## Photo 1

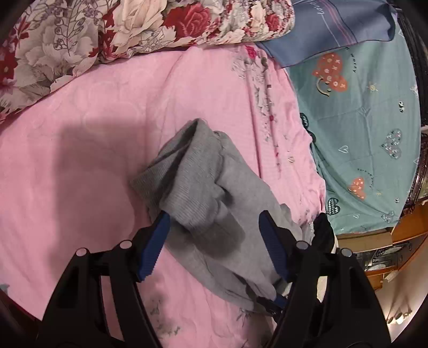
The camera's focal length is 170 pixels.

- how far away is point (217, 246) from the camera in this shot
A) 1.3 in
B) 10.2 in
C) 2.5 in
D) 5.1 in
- D
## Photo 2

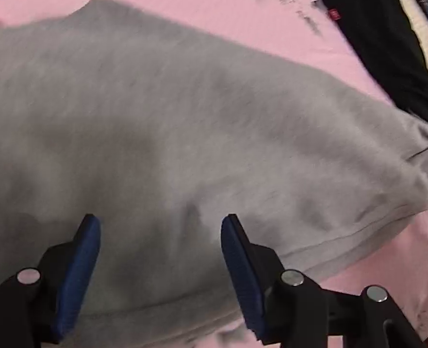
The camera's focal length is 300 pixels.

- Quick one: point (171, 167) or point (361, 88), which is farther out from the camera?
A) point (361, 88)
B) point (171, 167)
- A
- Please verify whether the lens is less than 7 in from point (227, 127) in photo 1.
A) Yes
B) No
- B
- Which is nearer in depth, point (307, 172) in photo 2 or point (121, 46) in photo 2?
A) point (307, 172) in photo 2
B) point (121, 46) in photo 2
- B
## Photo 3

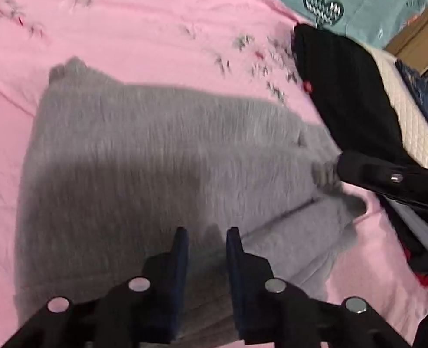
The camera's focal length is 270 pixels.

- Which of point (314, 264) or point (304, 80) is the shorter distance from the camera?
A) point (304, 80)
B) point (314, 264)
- B
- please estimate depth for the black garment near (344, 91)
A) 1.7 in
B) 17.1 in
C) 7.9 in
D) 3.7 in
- B
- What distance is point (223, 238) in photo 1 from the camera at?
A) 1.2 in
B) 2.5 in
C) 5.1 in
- C
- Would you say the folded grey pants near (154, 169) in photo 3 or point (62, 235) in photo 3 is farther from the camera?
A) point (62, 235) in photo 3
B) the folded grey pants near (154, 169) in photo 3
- B
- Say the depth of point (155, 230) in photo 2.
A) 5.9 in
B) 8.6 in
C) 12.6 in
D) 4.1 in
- A
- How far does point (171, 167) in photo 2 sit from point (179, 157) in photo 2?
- 0.4 in
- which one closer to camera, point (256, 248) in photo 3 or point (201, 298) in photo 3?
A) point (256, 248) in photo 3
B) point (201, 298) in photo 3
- B
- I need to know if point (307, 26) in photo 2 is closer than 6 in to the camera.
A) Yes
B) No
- B
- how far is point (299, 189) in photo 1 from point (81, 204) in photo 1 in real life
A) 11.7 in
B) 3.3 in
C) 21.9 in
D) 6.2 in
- C
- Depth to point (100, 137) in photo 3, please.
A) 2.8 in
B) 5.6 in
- B
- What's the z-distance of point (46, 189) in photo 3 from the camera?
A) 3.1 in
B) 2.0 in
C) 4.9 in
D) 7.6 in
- C
